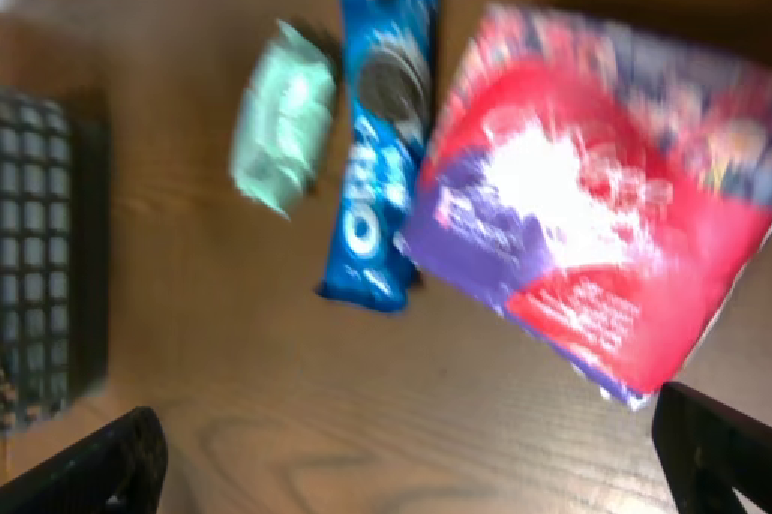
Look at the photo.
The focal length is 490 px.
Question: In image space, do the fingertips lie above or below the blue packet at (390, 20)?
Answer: below

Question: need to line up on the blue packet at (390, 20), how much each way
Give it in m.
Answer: 0.004 left, 0.079 up

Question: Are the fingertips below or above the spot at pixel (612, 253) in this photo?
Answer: below

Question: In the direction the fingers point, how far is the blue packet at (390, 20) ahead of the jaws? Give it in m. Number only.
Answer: 0.221

